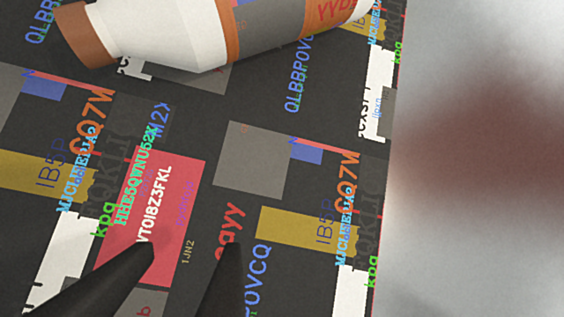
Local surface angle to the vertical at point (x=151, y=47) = 16°
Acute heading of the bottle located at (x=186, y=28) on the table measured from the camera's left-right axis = 26°
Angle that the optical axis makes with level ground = 75°
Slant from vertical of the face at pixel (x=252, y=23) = 27°
